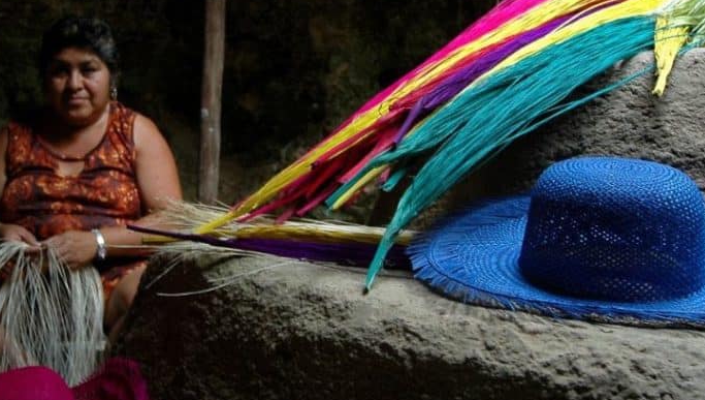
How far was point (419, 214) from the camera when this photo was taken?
1375 mm

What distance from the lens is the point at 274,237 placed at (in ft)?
4.13

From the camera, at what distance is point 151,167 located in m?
2.19

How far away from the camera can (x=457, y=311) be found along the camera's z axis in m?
1.01

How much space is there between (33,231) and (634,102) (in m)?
1.46

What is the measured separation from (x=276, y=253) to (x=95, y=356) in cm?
90

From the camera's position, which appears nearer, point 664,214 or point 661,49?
point 664,214

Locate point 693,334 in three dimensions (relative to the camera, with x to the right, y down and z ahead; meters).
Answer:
(0.37, 0.15, 0.93)

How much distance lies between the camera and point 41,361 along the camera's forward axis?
75.3 inches

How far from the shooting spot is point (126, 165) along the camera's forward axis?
217 centimetres

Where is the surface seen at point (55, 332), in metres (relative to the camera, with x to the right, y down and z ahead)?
(-0.70, 0.31, 1.90)

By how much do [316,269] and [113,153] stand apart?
3.78 feet

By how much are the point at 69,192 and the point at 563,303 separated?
1474 mm

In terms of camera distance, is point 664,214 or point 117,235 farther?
point 117,235

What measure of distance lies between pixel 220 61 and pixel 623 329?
2043 mm

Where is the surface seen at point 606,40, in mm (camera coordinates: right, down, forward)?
(399, -250, 1345)

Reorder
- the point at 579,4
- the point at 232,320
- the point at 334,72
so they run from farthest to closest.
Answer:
the point at 334,72, the point at 579,4, the point at 232,320

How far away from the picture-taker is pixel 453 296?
1045 mm

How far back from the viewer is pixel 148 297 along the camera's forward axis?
1.35 meters

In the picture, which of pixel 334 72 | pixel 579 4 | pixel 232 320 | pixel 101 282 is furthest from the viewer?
pixel 334 72

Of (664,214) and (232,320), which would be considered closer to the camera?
(664,214)

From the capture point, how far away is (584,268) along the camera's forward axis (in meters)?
1.01

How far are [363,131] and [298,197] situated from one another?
0.15m
